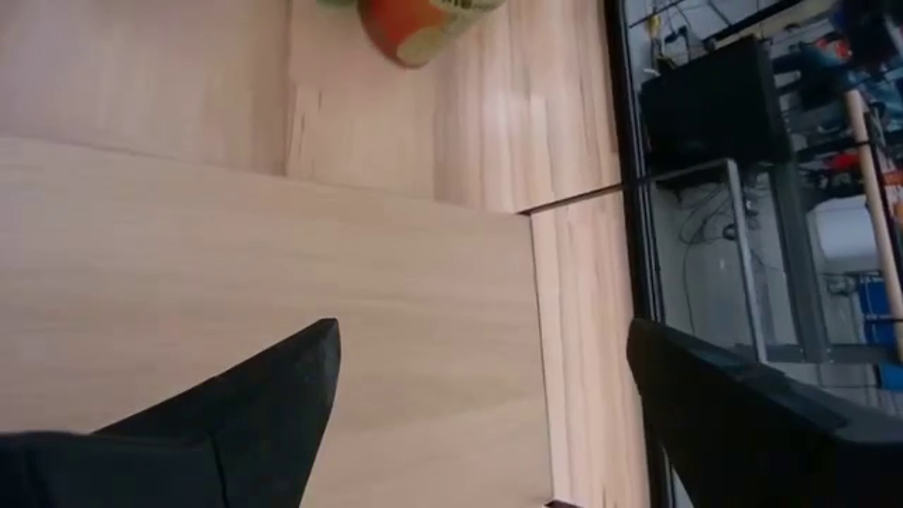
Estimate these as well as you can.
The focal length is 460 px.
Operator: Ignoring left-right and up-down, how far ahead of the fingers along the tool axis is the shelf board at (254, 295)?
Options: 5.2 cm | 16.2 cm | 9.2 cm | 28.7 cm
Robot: 9.2 cm
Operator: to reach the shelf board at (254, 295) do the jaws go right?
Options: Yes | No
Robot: No
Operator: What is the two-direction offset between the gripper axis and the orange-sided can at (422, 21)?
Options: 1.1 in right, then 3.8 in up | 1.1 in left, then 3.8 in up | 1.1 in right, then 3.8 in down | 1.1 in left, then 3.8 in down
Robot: 1.1 in left, then 3.8 in up
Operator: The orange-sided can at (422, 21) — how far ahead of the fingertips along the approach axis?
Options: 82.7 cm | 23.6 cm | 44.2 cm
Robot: 23.6 cm
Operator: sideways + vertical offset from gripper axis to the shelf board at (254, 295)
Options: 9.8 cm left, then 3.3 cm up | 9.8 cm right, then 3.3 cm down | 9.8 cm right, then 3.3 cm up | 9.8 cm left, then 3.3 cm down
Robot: 9.8 cm left, then 3.3 cm down
